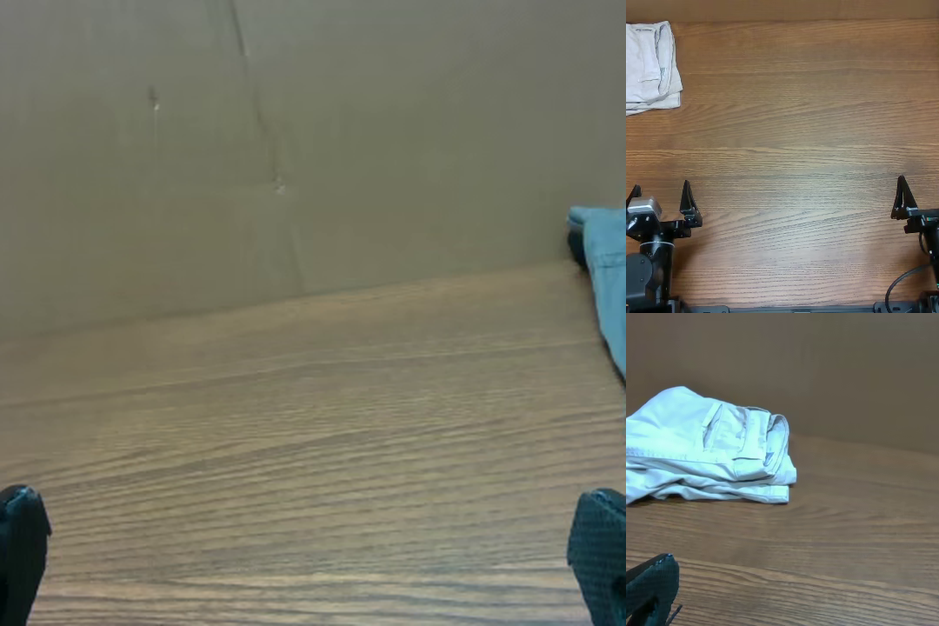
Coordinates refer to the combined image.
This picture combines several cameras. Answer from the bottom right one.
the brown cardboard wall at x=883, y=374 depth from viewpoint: 0.521m
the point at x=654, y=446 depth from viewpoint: 0.407m
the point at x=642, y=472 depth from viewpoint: 0.388m
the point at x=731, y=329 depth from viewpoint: 0.521m
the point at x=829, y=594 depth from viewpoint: 0.277m
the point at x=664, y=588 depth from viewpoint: 0.092m
